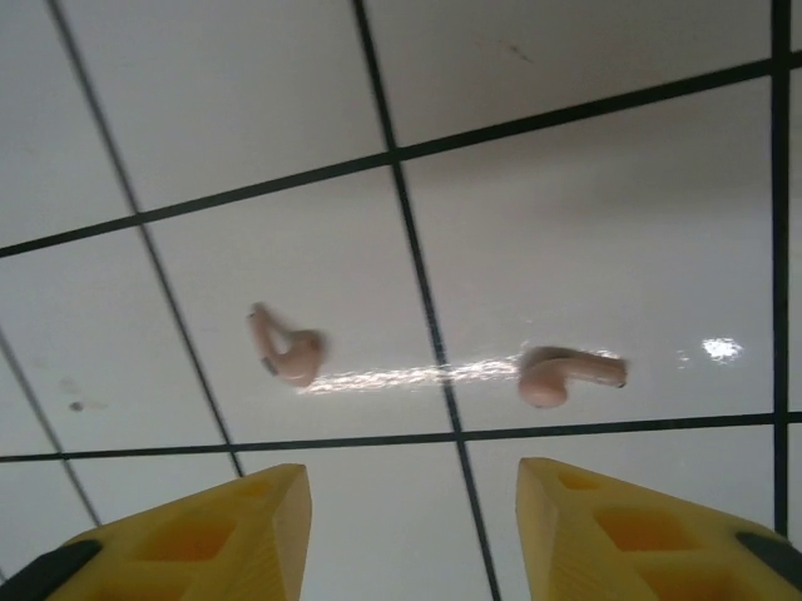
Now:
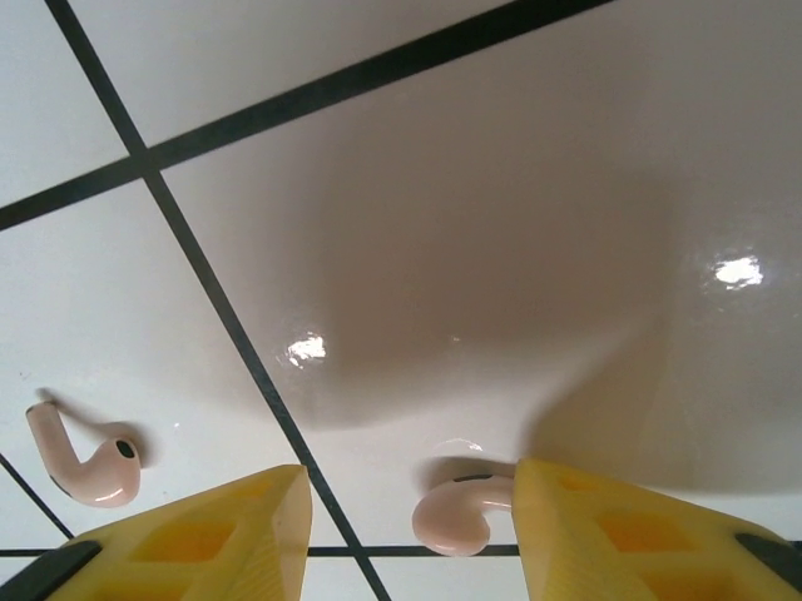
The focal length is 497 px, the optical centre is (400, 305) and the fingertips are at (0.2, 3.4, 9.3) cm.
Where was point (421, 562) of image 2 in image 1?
[506, 442]
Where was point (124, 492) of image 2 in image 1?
[309, 376]
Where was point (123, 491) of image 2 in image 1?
[308, 375]
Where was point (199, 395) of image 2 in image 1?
[370, 310]
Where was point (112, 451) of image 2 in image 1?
[305, 346]
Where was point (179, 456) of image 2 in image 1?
[349, 351]
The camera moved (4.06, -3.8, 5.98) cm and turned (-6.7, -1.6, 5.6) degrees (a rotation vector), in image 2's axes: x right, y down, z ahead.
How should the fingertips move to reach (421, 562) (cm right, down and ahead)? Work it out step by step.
Match in image 1: (506, 442)
Lens distortion: small
Corrected for the turn = (506, 442) rotated by (6.7, 1.6, -5.6) degrees = (528, 371)
Parallax in y = 371 − 562 = -191 px
Pixels from centre = 371 − 305 = 66 px
Depth = (focal length × move down − pixels from centre × move ahead) ÷ parallax = (497 × (-3.8) − 66 × 5.98) ÷ (-191) = (-1888.6 − 394.68) ÷ (-191) = -2283.28 ÷ (-191) = 12.0 cm
Right of the camera = (x − centre x) × depth ÷ focal length = (421 − 400) × 12.0 ÷ 497 = 0.5 cm
Down from the camera = (y − centre y) × depth ÷ focal length = (562 − 305) × 12.0 ÷ 497 = 6.2 cm
Offset = (right, down, depth) − fingertips = (0.5, 6.2, 12.0) − (0.2, 3.4, 9.3) = (0.3, 2.8, 2.7) cm
Would closing now pinch that exact spot? no
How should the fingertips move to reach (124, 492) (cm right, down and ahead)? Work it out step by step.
Match in image 1: (309, 376)
Lens distortion: small
Corrected for the turn = (309, 376) rotated by (6.7, 1.6, -5.6) degrees = (329, 325)
Parallax in x = 329 − 124 = 205 px
Pixels from centre = 329 − 400 = -71 px
Depth = (focal length × move right − pixels from centre × move ahead) ÷ parallax = (497 × 4.06 − (-71) × 5.98) ÷ 205 = (2017.82 − (-424.58)) ÷ 205 = 2442.4 ÷ 205 = 11.9 cm
Right of the camera = (x − centre x) × depth ÷ focal length = (124 − 400) × 11.9 ÷ 497 = -6.6 cm
Down from the camera = (y − centre y) × depth ÷ focal length = (492 − 305) × 11.9 ÷ 497 = 4.5 cm
Offset = (right, down, depth) − fingertips = (-6.6, 4.5, 11.9) − (0.2, 3.4, 9.3) = (-6.8, 1.1, 2.6) cm
Would closing now pinch that exact spot? no
